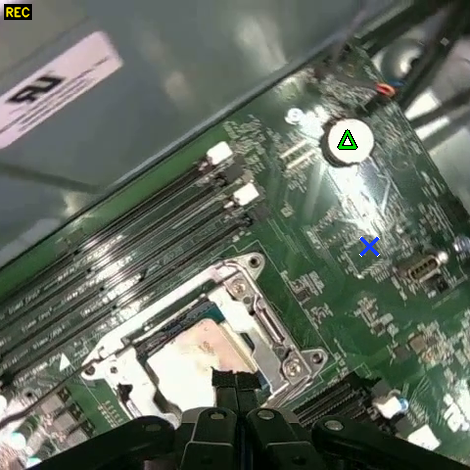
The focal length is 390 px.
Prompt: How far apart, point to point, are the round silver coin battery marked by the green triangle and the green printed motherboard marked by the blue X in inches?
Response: 2.0

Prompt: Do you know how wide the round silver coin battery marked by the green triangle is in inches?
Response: 0.9

